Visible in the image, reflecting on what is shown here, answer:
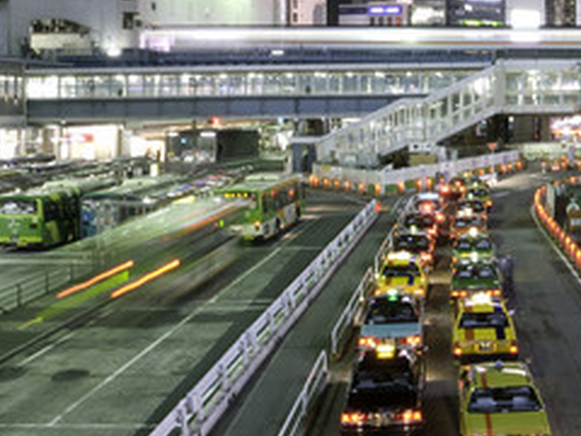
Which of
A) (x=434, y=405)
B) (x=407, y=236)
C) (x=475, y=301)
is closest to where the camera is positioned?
(x=434, y=405)

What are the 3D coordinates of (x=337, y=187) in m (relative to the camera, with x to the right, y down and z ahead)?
(3.12, -1.80, 62.14)

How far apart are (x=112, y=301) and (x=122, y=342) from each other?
5561 millimetres

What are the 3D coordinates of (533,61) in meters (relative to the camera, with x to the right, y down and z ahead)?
(16.99, -10.82, 70.11)

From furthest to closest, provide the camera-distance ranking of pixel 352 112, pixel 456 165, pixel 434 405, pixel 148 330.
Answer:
pixel 352 112 > pixel 456 165 > pixel 148 330 > pixel 434 405

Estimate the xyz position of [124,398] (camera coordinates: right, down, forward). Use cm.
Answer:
(-284, 333, 2112)

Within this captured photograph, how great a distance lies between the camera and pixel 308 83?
8083cm

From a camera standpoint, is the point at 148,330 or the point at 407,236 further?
the point at 407,236

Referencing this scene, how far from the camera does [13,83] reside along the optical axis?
7929cm

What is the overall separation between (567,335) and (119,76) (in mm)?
61418

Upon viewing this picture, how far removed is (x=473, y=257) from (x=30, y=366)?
485 inches

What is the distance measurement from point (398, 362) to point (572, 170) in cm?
5630

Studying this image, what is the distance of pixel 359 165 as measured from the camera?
64766 mm

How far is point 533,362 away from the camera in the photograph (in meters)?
22.2

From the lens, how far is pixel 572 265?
114 feet

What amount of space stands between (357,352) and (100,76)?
61156mm

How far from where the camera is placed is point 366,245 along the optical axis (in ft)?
132

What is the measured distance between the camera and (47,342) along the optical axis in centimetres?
2619

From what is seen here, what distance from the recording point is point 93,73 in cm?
8100

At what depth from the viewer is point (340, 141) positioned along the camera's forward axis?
68.7 meters

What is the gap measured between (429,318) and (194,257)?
1414 cm

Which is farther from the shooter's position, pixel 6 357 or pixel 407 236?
pixel 407 236

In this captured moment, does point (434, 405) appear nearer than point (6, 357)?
Yes
